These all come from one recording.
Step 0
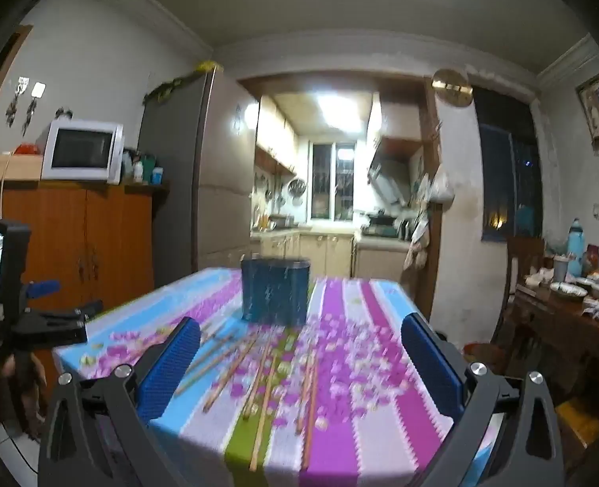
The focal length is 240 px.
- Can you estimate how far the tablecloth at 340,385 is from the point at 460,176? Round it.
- 5ft.
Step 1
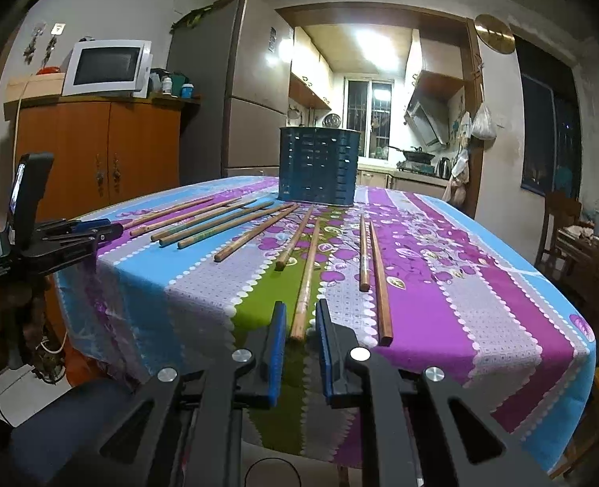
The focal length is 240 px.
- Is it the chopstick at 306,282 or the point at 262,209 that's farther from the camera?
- The point at 262,209.
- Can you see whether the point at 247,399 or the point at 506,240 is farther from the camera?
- The point at 506,240.
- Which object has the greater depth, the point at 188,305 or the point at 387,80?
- The point at 387,80.
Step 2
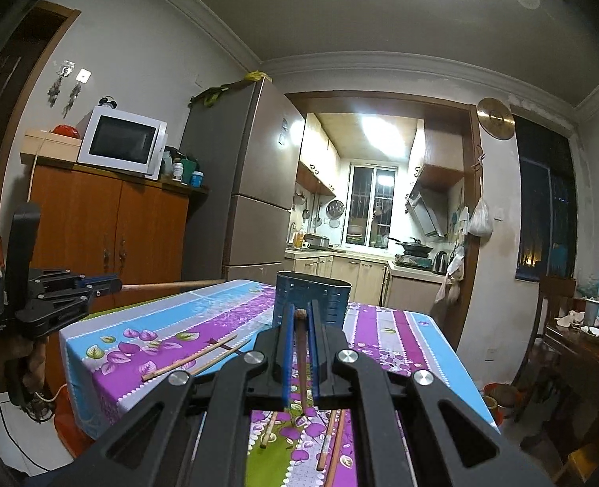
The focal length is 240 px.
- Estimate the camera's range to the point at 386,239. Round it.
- 12ft.
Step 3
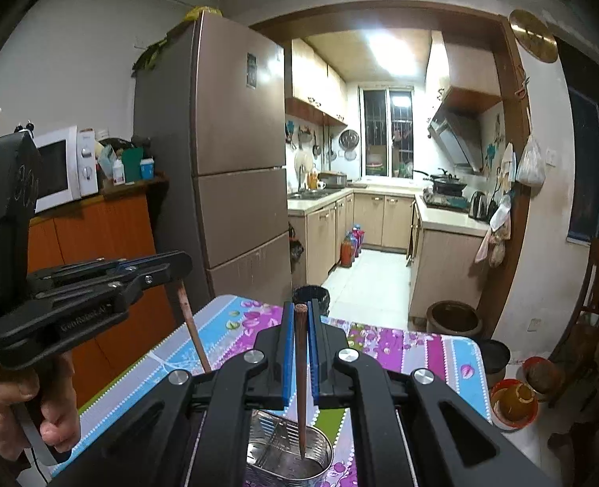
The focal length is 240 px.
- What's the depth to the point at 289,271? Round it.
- 5ft.
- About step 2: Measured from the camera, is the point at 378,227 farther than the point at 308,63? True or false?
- True.
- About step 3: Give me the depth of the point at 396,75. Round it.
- 8ft.
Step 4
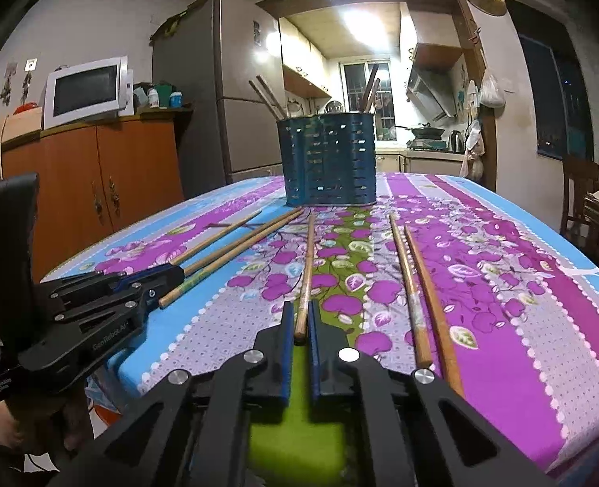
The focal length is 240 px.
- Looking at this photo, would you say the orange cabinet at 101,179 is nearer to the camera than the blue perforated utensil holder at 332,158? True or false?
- False.
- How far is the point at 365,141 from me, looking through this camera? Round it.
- 1ft.
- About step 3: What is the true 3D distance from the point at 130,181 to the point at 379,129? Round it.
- 10ft.
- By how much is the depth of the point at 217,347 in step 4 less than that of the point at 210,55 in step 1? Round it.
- 3ft.
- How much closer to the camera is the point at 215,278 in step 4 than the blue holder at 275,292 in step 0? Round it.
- 1ft.
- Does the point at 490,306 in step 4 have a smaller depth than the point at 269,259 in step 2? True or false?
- True.
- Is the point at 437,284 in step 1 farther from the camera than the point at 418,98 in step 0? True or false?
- False.
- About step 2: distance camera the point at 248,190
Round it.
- 4ft.
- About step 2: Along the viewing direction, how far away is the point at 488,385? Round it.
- 4ft.
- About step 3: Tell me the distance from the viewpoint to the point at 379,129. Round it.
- 10ft.
